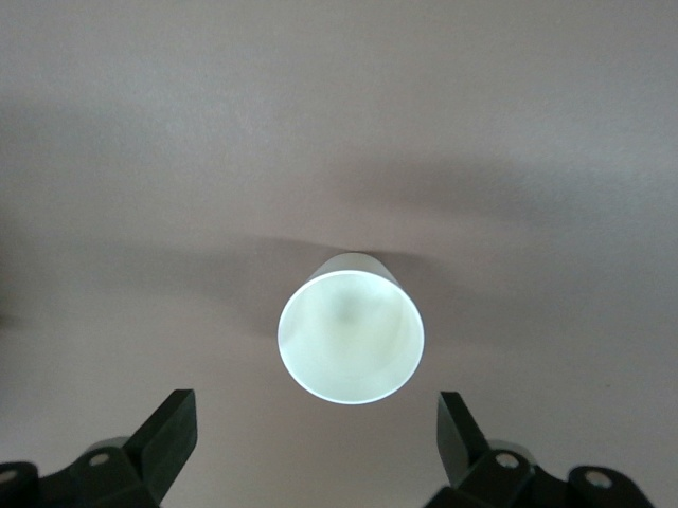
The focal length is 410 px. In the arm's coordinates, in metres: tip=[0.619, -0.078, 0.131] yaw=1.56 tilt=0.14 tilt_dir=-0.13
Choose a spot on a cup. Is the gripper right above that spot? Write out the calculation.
Cup: at (350, 327)
Going straight down, the gripper lands at: (331, 302)
Offset right in the image ≈ 0.013 m
Offset up in the image ≈ -0.020 m
Image right, in the arm's axes = (cos(yaw), sin(yaw)) = (cos(1.56), sin(1.56)) = (0.011, 1.000)
Image up, in the arm's axes = (-sin(yaw), cos(yaw)) = (-1.000, 0.011)
Move = offset right · image right + offset up · image up = 0.013 · (0.011, 1.000) + (-0.020) · (-1.000, 0.011) = (0.020, 0.013) m
New position = tip + move = (0.619, -0.078) + (0.020, 0.013) = (0.639, -0.065) m
Distance to move = √(0.020² + 0.013²) = 0.024 m
Lined up (within 0.02 m)? 0.024 ≥ 0.02, so no
